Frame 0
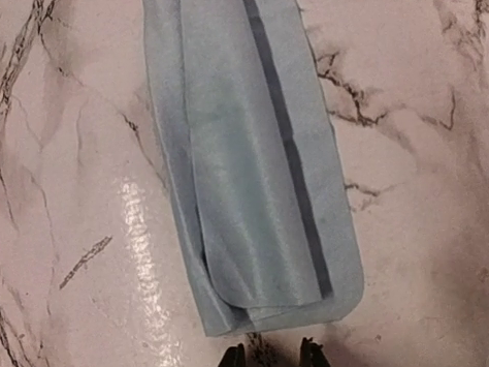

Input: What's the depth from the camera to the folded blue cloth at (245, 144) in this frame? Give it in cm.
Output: 10.6 centimeters
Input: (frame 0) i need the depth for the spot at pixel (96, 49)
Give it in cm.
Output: 13.9 centimeters
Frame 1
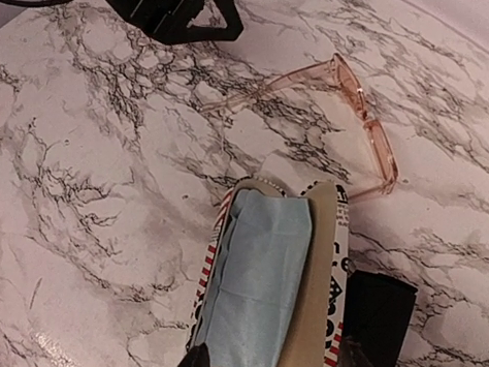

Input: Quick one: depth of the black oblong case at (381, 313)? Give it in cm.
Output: 22.2 centimeters
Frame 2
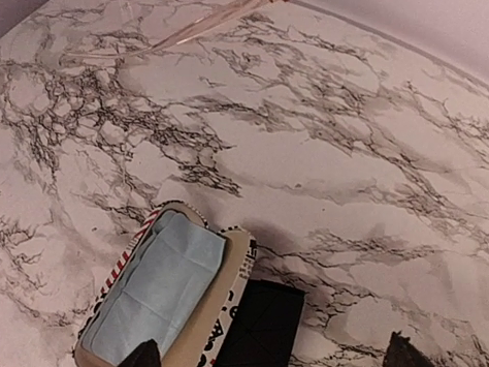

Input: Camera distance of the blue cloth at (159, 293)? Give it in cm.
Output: 27.2 centimeters
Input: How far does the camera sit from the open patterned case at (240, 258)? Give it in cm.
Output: 25.6 centimeters
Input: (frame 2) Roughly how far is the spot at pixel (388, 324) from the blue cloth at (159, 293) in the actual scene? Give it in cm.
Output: 19.1 centimeters
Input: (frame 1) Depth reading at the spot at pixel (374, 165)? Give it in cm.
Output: 31.6 centimeters
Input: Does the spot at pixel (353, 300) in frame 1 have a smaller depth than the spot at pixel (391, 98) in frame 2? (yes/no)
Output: yes
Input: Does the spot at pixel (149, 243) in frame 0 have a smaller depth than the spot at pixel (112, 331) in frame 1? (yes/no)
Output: yes
